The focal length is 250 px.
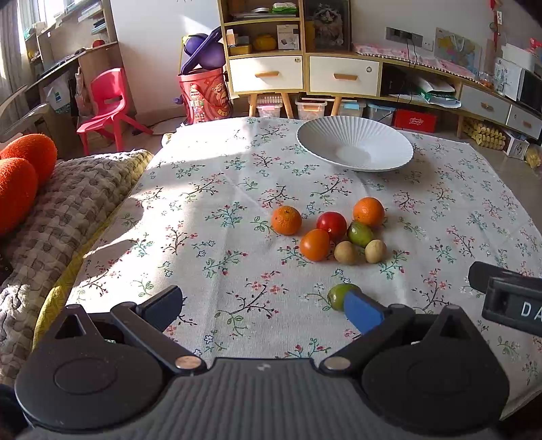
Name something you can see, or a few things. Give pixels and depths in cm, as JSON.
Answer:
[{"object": "lone green lime", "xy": [337, 295], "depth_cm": 22.5}, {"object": "knitted blanket", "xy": [68, 200], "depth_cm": 31.4}, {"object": "mandarin", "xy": [286, 220], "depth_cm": 29.5}, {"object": "red chair", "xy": [108, 98], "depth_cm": 114.4}, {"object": "red tomato", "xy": [331, 225], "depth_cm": 28.4}, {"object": "white ribbed bowl", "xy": [356, 144], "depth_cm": 44.4}]

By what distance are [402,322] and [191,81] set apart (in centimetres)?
137.4

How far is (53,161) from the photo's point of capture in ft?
1.11

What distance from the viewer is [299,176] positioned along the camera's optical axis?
387 millimetres

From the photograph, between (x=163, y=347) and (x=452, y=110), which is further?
(x=452, y=110)

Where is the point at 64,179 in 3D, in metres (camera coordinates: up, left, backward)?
(0.095, 0.362, -0.345)

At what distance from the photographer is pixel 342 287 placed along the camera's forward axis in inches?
8.99

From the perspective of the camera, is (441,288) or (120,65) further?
(120,65)

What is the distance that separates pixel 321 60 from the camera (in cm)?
98.9

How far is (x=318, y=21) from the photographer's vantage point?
994mm

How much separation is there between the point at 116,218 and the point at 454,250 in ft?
1.61

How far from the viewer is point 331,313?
0.23m

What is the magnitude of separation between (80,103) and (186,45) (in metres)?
0.76

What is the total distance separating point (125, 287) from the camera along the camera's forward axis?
259 mm

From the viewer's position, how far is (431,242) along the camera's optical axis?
11.07 inches

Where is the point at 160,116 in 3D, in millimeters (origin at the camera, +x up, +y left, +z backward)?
(792, 711, -1503)

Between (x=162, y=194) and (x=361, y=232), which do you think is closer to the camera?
(x=361, y=232)

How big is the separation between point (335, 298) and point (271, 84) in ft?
3.93
